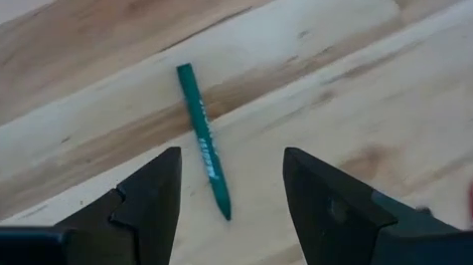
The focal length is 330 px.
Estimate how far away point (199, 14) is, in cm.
16.9
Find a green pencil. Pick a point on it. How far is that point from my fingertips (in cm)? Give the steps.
Where the fingertips would meet: at (238, 164), depth ~ 11.0 cm
Green pencil: at (184, 69), depth ~ 17.0 cm
Ahead = object depth - fingertip depth = 17.0 - 11.0 = 6.0 cm
Right of the fingertips ~ -2.2 cm
Down from the fingertips ~ -3.9 cm
Total distance = sqrt(ahead**2 + right**2 + down**2) = sqrt(6.0**2 + (-2.2)**2 + (-3.9)**2) = 7.5 cm
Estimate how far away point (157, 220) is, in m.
0.073
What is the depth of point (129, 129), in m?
0.171
